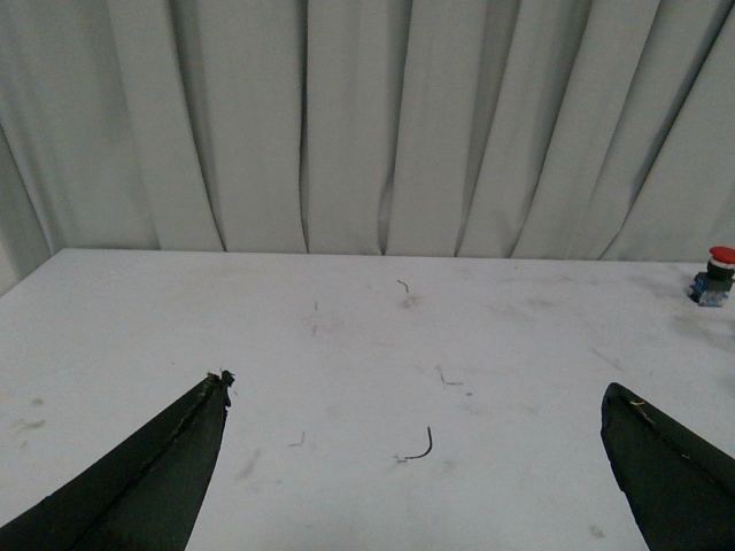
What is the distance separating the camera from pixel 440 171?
603 millimetres

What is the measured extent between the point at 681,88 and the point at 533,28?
20.7 cm

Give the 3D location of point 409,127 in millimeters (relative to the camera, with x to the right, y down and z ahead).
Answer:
(51, -190, 564)

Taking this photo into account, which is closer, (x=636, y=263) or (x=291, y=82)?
(x=291, y=82)

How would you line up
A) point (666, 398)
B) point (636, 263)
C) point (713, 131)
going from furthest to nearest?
1. point (636, 263)
2. point (713, 131)
3. point (666, 398)

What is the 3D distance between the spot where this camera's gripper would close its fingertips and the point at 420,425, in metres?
0.340

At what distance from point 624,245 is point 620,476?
0.693 meters

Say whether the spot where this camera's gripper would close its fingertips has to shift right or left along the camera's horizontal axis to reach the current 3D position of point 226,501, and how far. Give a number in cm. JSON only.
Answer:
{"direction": "left", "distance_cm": 11.7}

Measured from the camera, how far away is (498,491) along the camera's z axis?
366 millimetres

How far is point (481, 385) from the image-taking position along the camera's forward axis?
0.471 metres

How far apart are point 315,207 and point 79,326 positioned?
1.064 feet

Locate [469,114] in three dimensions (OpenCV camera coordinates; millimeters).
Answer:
(123, -205, 558)

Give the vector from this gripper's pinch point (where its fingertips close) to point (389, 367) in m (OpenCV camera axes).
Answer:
(0.014, 0.070, 0.386)

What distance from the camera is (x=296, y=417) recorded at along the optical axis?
423 millimetres

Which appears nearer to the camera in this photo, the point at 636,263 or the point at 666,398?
the point at 666,398

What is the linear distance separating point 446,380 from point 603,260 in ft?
1.301

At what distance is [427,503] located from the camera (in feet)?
1.162

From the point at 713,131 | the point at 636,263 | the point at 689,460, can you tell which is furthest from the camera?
the point at 636,263

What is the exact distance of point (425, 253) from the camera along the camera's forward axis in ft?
2.276

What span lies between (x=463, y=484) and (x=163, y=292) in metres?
0.437

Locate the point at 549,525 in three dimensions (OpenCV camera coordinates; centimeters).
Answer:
(13.7, 18.4, 34.3)

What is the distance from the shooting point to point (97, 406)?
1.393ft

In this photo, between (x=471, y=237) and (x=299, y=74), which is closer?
(x=299, y=74)

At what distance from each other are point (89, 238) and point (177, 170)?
0.199 m

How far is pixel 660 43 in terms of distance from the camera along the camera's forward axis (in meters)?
0.514

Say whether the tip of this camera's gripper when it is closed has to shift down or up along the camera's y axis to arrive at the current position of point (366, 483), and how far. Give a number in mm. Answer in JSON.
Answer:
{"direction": "down", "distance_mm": 141}

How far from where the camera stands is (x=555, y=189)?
0.619m
